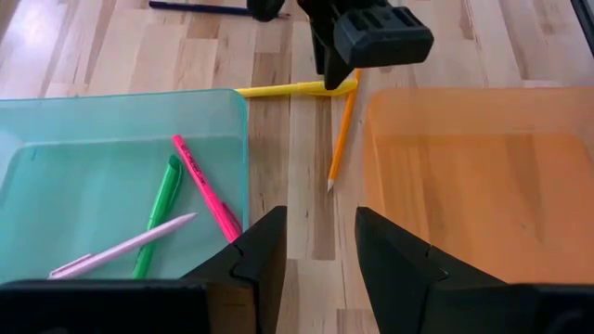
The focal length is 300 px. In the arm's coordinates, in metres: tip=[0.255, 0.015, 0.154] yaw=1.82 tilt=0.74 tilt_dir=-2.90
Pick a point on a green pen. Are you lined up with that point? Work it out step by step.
Green pen: pixel (172, 177)
Spot straight below the gripper: (310, 264)
Offset right in the picture: about -0.130 m
Offset up in the picture: about 0.078 m
Picture right, in the arm's axes = (cos(yaw), sin(yaw)) = (cos(1.82), sin(1.82)) = (-0.247, 0.969)
Picture up, in the arm's axes = (-sin(yaw), cos(yaw)) = (-0.969, -0.247)
Move = offset right * picture right + offset up * picture up = -0.130 * (-0.247, 0.969) + 0.078 * (-0.969, -0.247) = (-0.043, -0.145) m
Target = tip + move = (0.255, 0.015) + (-0.043, -0.145) = (0.212, -0.130) m
Distance to move = sqrt((-0.043)^2 + (-0.145)^2) = 0.151 m
Lined up (within 0.02 m)? 0.151 >= 0.02, so no
